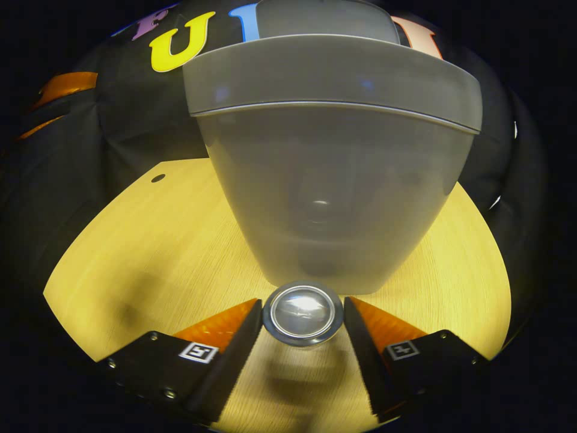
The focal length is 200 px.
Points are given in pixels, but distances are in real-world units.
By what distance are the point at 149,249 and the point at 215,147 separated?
330 millimetres

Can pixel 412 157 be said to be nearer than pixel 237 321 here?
Yes

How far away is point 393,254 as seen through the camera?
145mm

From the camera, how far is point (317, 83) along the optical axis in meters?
0.06

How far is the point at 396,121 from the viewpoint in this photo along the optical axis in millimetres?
65

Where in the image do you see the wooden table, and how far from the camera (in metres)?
(151, 240), 0.320 metres

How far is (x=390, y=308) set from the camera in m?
0.20

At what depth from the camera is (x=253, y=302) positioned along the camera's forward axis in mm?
139

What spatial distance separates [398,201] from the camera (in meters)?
0.10

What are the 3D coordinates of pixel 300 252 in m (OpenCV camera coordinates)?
(0.010, 0.034, 0.158)

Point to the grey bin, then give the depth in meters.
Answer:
(332,180), 0.098 meters

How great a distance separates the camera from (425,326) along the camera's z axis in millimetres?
167

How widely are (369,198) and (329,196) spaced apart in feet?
0.08

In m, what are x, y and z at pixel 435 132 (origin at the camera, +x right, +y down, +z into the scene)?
(0.067, -0.046, 0.062)

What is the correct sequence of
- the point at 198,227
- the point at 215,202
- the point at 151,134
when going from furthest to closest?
the point at 151,134, the point at 215,202, the point at 198,227

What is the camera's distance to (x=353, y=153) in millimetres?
83

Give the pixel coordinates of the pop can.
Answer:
(303,313)

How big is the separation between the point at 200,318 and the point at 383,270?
0.24 metres

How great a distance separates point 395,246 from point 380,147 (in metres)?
0.10

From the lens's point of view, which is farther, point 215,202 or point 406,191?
point 215,202
